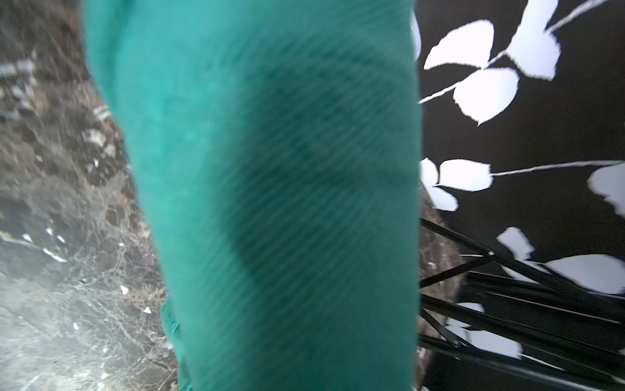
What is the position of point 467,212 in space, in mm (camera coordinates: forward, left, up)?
(452, -327, -25)

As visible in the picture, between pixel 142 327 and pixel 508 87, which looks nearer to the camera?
pixel 142 327

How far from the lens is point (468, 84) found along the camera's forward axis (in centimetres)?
33.8

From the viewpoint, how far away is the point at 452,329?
1.556 feet

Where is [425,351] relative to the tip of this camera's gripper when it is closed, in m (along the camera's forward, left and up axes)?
(0.339, -0.231, -0.230)

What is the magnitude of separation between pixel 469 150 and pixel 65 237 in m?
0.544

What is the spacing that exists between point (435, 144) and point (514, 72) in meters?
0.143

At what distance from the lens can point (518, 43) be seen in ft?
0.917

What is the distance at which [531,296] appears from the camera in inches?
17.59

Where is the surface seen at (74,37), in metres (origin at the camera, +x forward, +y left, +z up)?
(0.195, 0.209, 0.135)

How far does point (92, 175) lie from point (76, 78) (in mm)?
81

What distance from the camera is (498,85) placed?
1.032ft

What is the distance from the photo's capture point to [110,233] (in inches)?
7.98

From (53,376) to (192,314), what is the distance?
240mm

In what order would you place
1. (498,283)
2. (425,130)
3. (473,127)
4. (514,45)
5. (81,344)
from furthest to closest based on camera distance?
1. (498,283)
2. (425,130)
3. (473,127)
4. (514,45)
5. (81,344)

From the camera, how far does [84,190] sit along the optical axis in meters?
0.194

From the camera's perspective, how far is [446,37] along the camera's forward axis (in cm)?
32.4

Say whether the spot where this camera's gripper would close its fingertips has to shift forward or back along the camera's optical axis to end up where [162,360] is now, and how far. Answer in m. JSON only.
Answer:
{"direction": "back", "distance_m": 0.026}

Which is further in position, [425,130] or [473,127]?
[425,130]

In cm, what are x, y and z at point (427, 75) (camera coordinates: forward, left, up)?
(36.7, -19.9, 19.4)

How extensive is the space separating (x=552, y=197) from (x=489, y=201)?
82mm

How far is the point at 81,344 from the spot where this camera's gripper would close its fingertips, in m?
0.230

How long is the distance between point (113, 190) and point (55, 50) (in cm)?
11.8

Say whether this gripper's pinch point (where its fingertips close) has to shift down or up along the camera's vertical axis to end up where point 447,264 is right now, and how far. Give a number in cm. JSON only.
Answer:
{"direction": "down", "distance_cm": 8.1}

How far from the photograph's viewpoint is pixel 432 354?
0.085m

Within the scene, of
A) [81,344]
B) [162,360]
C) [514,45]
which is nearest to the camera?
[162,360]

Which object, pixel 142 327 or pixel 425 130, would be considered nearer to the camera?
pixel 142 327
